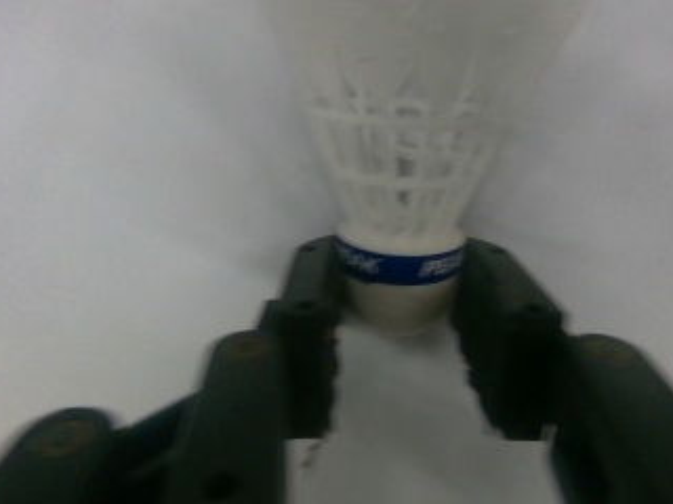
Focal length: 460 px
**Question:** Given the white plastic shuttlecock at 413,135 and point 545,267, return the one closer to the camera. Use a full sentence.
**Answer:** Checking the white plastic shuttlecock at 413,135 against point 545,267, the one with less depth is the white plastic shuttlecock at 413,135.

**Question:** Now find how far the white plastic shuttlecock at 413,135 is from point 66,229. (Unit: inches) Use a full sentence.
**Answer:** Point 66,229 and the white plastic shuttlecock at 413,135 are 3.4 in apart.

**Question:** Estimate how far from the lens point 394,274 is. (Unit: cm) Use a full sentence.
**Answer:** Relative to the camera, point 394,274 sits at a depth of 7.3 cm.

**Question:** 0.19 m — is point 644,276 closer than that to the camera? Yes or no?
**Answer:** Yes.

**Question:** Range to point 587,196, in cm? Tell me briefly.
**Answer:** The distance from the camera to point 587,196 is 10.5 cm.

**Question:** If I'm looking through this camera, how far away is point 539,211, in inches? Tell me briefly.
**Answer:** Measured from the camera, point 539,211 is 4.2 in away.

